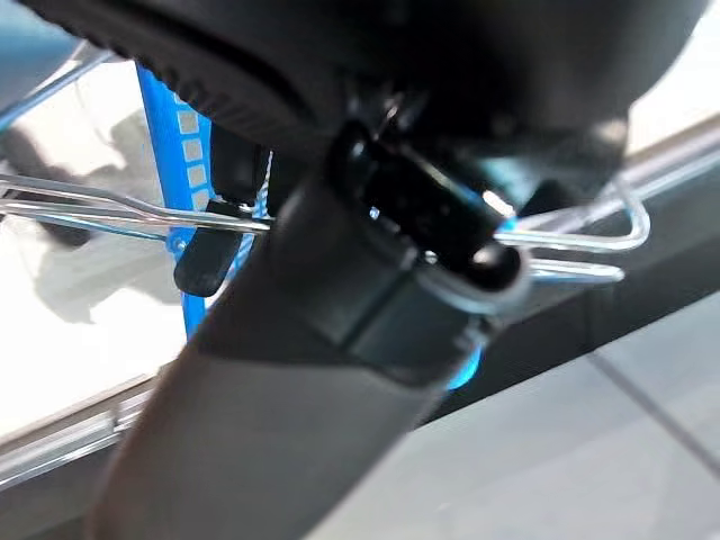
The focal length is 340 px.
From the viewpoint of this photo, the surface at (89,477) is 20.5 in away.
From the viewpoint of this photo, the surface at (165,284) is 21.1 in away.
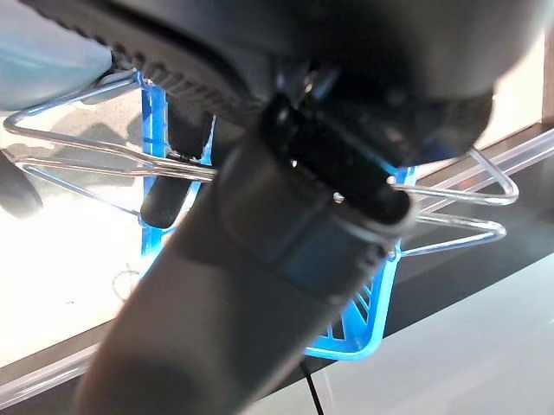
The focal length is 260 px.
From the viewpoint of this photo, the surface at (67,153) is 16.5 in away.
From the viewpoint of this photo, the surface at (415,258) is 19.4 in away.
